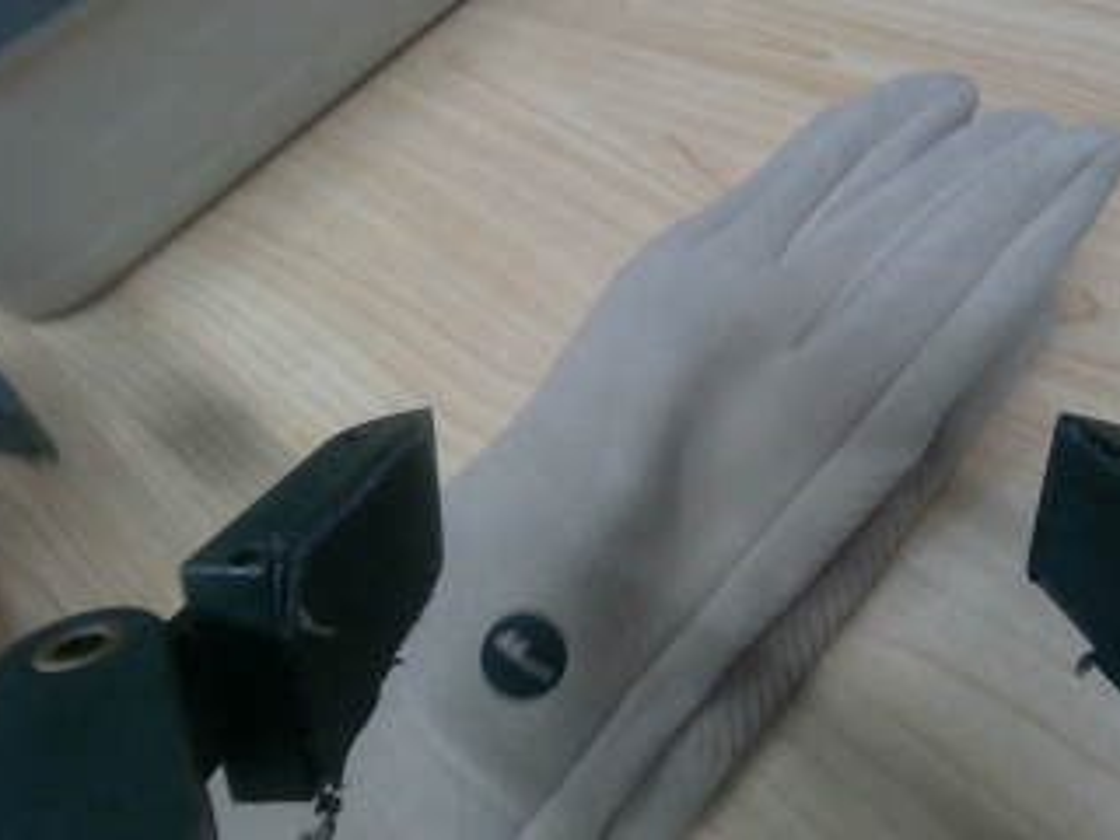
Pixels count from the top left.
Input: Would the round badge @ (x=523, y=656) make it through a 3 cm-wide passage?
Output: yep
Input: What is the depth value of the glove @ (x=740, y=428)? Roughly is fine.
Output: 15 cm
